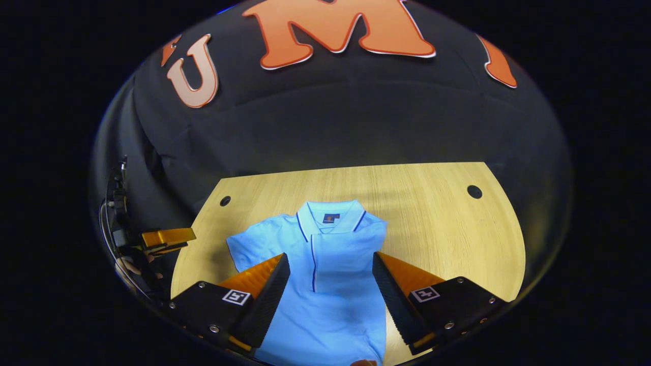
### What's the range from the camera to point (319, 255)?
It's about 31.2 cm away.

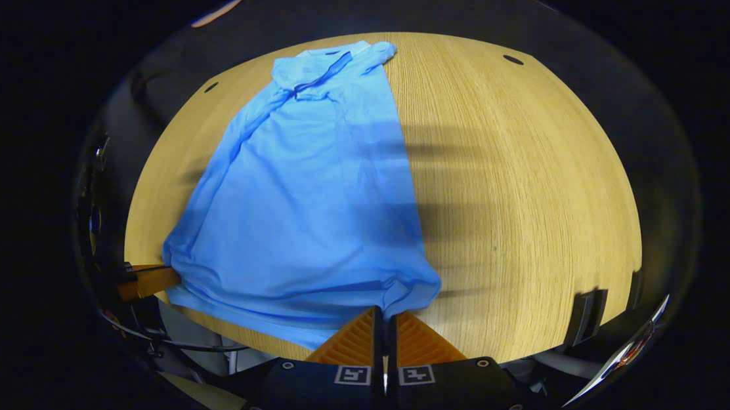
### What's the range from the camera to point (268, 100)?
It's about 24.6 cm away.

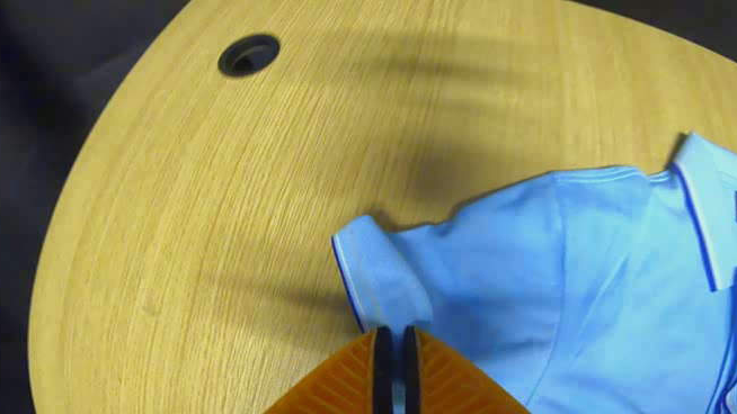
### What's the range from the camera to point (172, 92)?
It's about 28.0 cm away.

